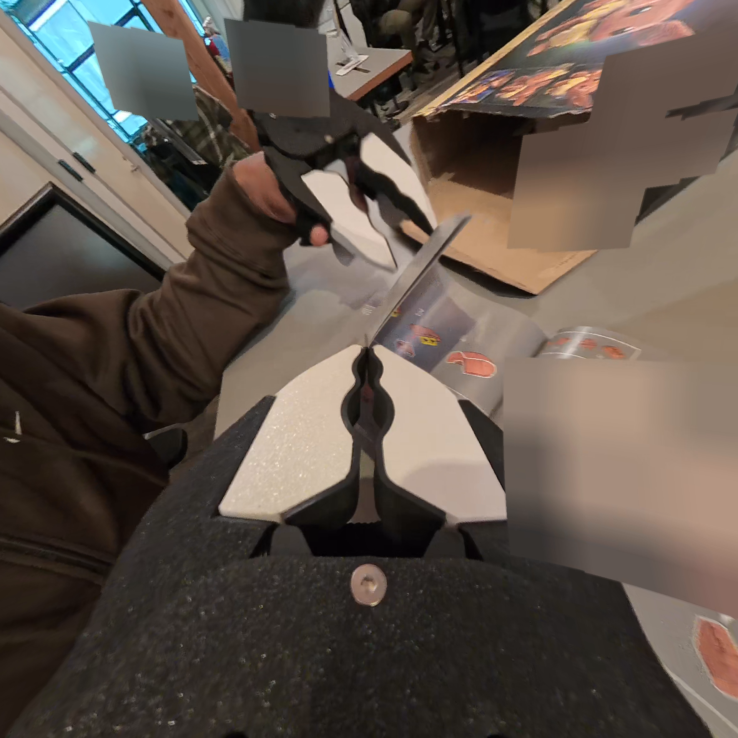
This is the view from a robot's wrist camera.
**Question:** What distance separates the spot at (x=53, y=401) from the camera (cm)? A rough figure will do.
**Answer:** About 32 centimeters.

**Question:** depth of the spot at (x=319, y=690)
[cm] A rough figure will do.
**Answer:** About 4 centimeters.

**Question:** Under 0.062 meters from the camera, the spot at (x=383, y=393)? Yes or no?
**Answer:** No.

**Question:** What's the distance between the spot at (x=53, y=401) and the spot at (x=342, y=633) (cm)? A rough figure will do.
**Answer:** About 42 centimeters.

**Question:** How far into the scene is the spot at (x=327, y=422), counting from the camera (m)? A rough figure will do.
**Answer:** About 0.09 meters.

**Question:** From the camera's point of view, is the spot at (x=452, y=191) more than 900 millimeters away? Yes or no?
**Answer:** No.

